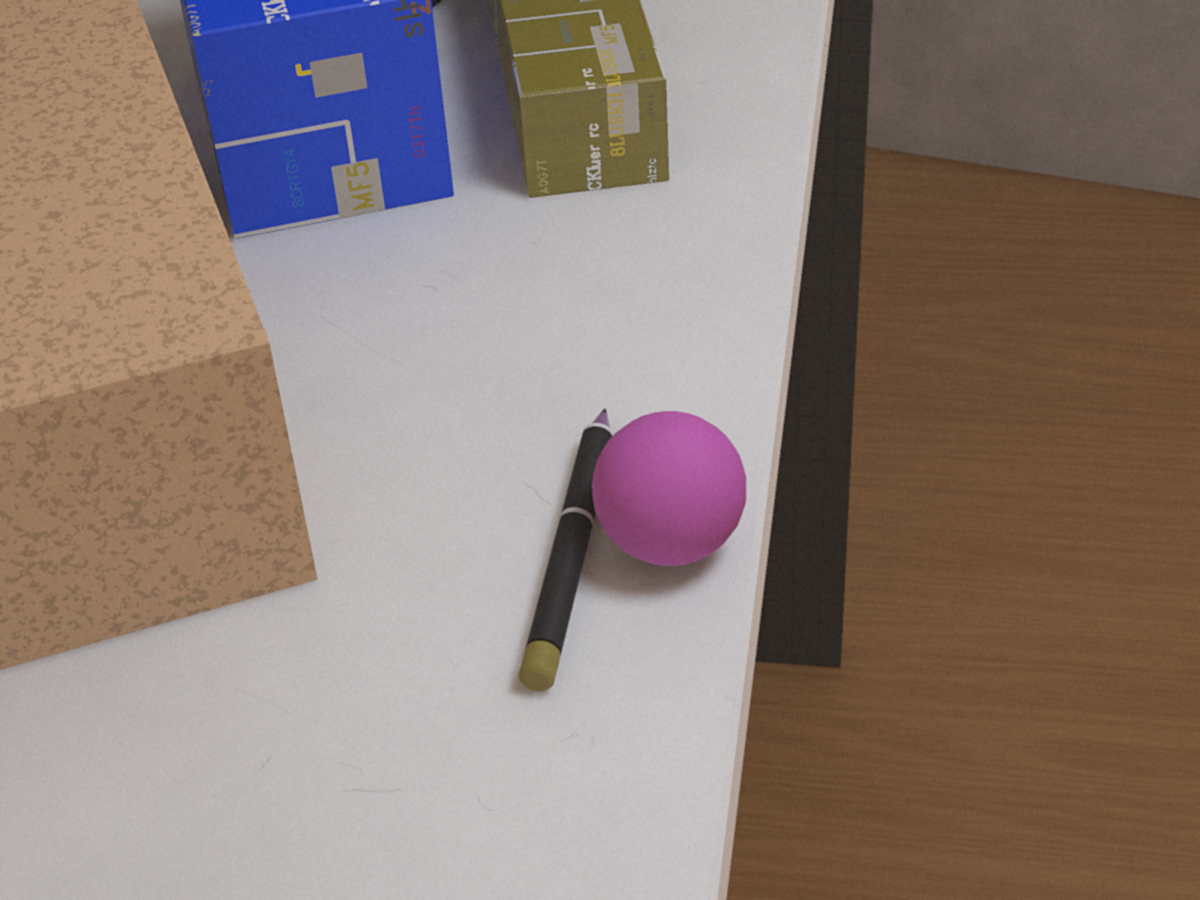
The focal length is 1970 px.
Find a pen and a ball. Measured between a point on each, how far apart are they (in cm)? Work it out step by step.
Pen: pixel (564, 563), depth ~ 50.4 cm
Ball: pixel (669, 488), depth ~ 48.8 cm
Difference across the image ~ 3.3 cm
Depth difference = 50.4 - 48.8 = 1.6 cm
Distance = sqrt(difference across the image**2 + depth difference**2) = sqrt(3.3**2 + 1.6**2) = 3.7 cm
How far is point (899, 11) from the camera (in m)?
1.799
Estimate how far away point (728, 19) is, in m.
0.725
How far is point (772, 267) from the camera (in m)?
0.610
